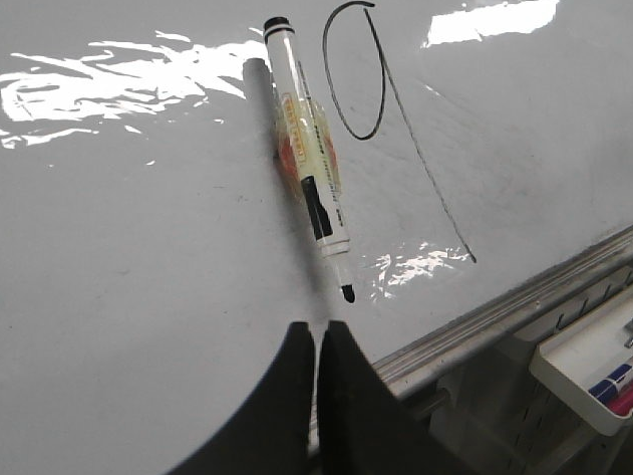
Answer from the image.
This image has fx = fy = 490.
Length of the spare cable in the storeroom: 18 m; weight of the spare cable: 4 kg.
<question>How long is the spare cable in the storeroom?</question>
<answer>18 m</answer>
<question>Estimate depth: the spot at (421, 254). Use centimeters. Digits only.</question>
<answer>25.6</answer>
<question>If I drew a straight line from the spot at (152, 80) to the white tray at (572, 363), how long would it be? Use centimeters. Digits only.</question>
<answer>42.9</answer>
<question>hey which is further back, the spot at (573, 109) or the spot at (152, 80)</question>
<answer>spot at (573, 109)</answer>
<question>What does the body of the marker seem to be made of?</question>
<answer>It looks like plastic.</answer>
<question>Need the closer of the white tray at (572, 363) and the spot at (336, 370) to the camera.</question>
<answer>spot at (336, 370)</answer>
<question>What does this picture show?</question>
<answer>A white marker with a black tip and a thin dark wire with a looped end are on or above a shiny pale surface, with a dark gripper at the bottom edge.</answer>
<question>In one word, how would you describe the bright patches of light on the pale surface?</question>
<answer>Glare</answer>
